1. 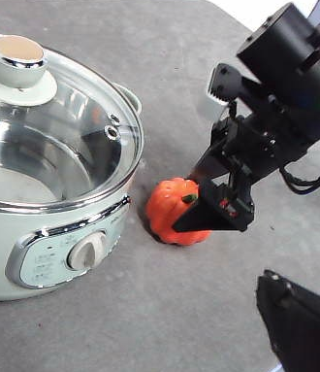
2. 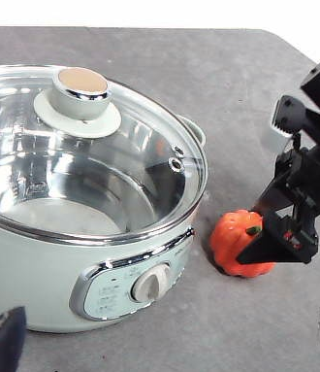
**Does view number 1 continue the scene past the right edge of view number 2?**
Yes.

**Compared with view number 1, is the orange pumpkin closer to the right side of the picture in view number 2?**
Yes.

